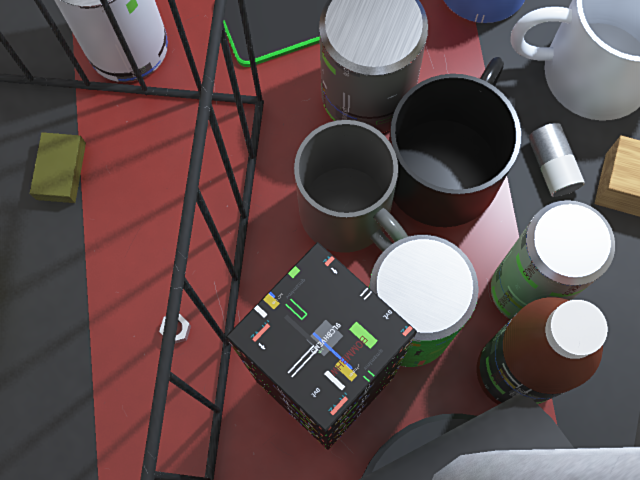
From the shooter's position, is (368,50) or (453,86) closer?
(368,50)

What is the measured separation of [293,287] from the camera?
45.8 cm

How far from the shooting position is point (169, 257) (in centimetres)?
66.4

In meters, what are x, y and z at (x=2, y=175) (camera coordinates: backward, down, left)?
(-0.686, -0.050, 0.248)

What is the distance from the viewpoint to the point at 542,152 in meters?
0.662

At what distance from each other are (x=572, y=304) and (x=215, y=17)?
0.814 feet

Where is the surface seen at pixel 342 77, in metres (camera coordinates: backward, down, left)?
(-0.606, -0.112, -0.016)

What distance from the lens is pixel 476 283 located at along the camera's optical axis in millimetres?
533

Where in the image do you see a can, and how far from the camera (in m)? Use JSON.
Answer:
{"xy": [554, 257], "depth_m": 0.522}

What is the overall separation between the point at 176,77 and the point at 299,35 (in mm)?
105

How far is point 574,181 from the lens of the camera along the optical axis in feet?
2.132

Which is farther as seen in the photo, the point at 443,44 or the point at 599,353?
the point at 443,44

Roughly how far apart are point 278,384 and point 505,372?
0.561 feet

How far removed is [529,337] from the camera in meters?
0.503

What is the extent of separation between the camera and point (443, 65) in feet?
2.315

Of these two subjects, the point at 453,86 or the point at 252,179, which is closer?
the point at 453,86

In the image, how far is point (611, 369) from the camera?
2.089ft

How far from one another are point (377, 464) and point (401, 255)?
0.150 meters
